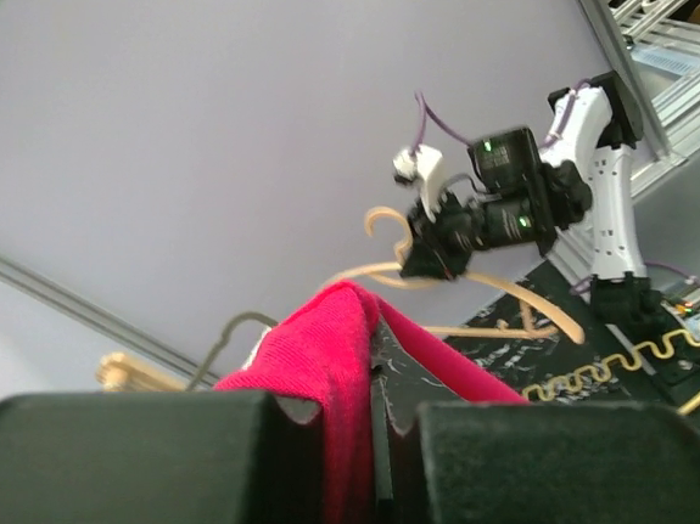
How much distance lies between the red T-shirt at pixel (x=328, y=353) and the surface at (x=166, y=271), point to point? I need it in m. Number only. Don't guess: give 'missing' if it isn't shown.
Answer: 0.896
Quick check: how far is the surface at (x=50, y=362) from the surface at (x=275, y=235)? I need it in m. Number only.
Answer: 0.445
